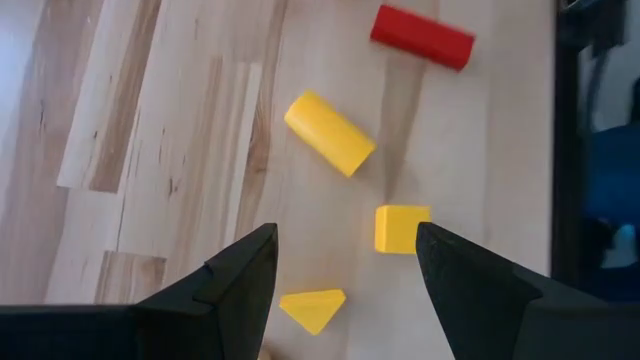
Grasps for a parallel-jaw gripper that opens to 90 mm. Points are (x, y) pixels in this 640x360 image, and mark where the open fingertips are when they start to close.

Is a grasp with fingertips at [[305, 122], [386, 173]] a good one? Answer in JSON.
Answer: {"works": false, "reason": "finger_hits_object"}

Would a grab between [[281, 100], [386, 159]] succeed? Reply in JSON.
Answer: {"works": true}

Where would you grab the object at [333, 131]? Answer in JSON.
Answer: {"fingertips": [[304, 164], [351, 112]]}

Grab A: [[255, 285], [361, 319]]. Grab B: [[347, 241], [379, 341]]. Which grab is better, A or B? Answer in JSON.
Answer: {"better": "A", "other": "misses"}

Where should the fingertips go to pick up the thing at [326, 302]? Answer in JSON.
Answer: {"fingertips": [[310, 273], [317, 339]]}

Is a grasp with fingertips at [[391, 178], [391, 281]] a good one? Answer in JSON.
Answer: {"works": true}

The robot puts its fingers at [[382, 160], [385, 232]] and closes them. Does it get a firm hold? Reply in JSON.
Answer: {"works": false, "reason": "finger_hits_object"}

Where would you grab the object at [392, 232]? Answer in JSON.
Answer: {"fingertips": [[396, 192], [397, 266]]}

